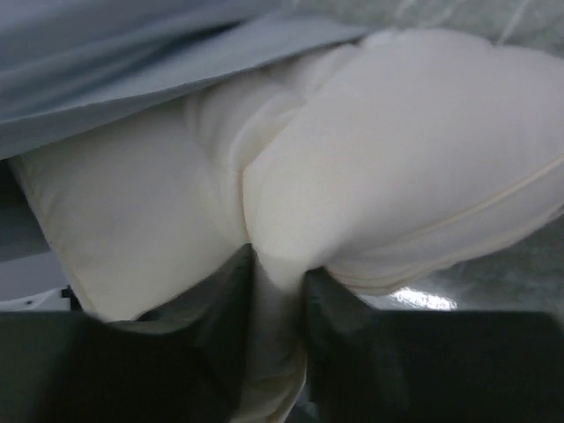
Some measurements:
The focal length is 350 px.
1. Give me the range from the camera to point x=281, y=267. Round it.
0.12 meters.
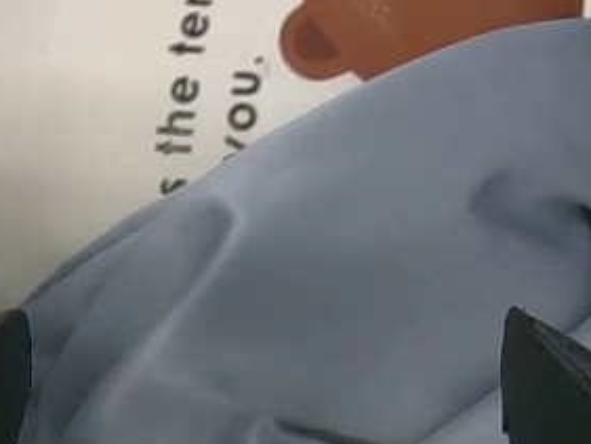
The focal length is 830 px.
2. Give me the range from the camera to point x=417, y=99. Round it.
0.20 meters.
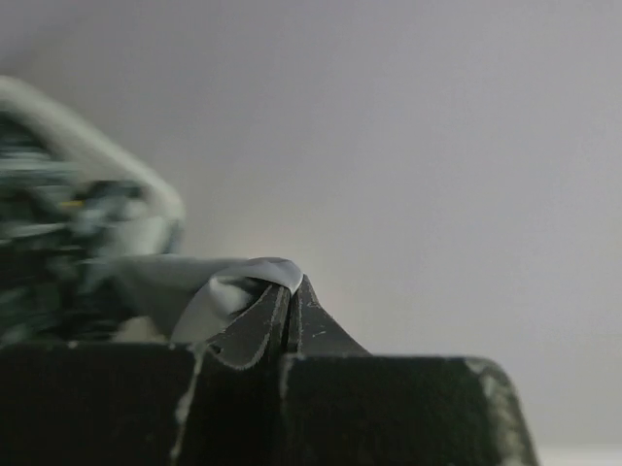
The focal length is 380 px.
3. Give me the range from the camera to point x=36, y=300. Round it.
0.38 meters.
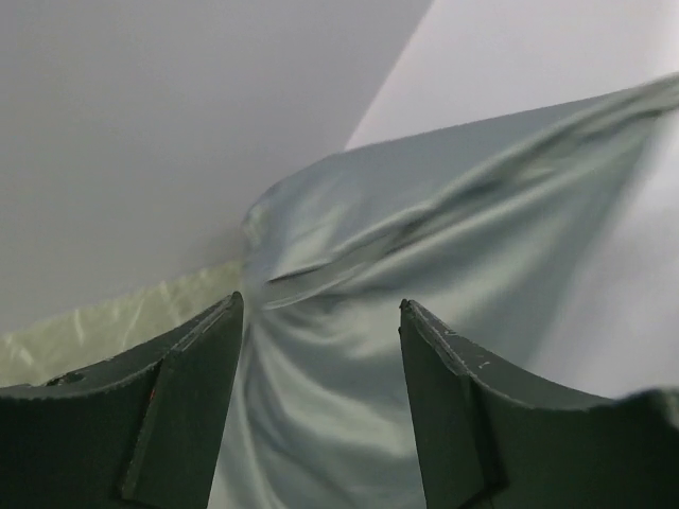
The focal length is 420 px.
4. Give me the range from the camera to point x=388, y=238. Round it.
0.41 meters.
